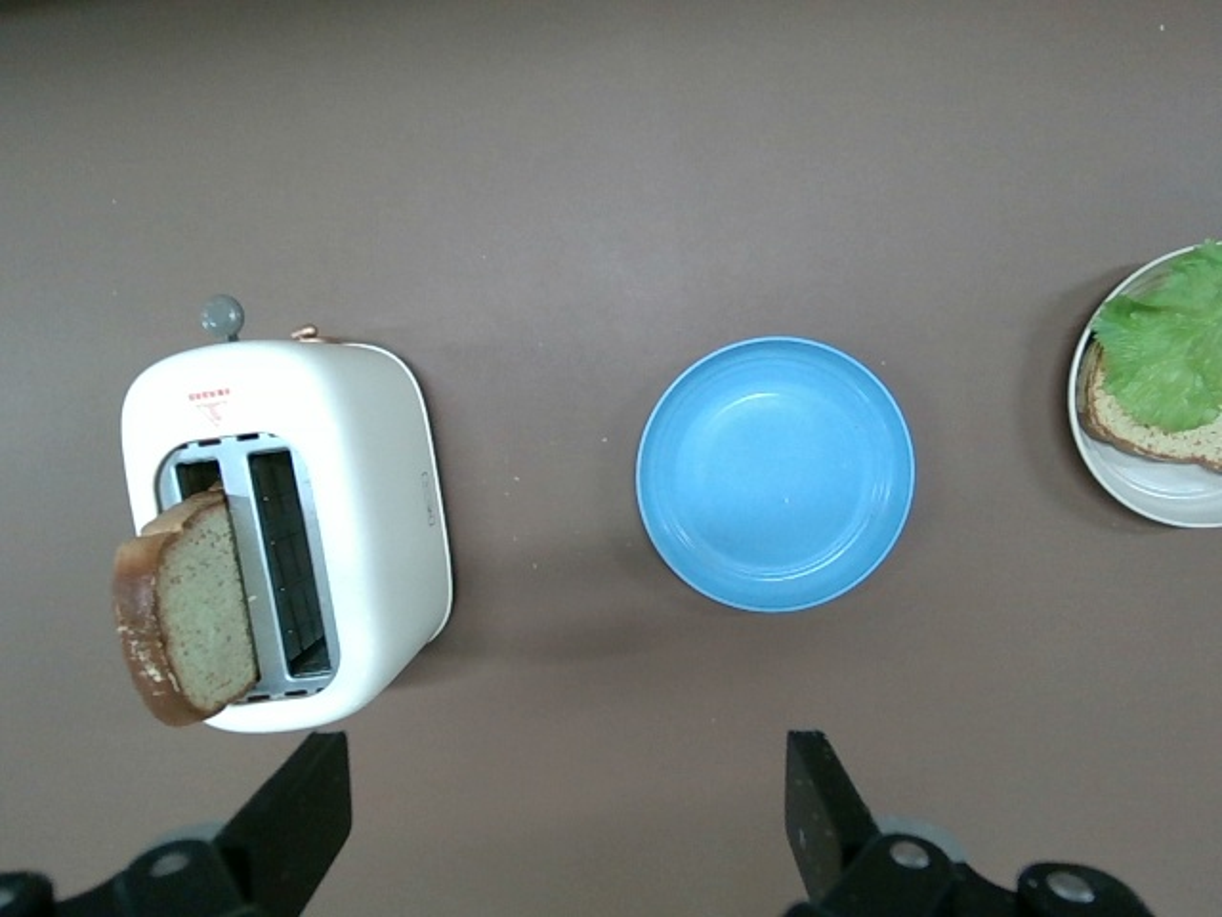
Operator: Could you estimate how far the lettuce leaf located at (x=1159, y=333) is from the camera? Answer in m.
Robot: It's about 0.500 m away.
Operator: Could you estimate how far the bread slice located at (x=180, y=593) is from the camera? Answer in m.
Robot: It's about 0.357 m away.
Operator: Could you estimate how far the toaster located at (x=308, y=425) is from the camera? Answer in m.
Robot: It's about 0.399 m away.
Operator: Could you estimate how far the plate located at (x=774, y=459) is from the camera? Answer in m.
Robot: It's about 0.545 m away.
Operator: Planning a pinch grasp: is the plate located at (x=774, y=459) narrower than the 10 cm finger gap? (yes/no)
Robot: no
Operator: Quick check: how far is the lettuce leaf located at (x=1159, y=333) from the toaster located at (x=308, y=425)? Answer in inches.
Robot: I'd say 21.7 in.
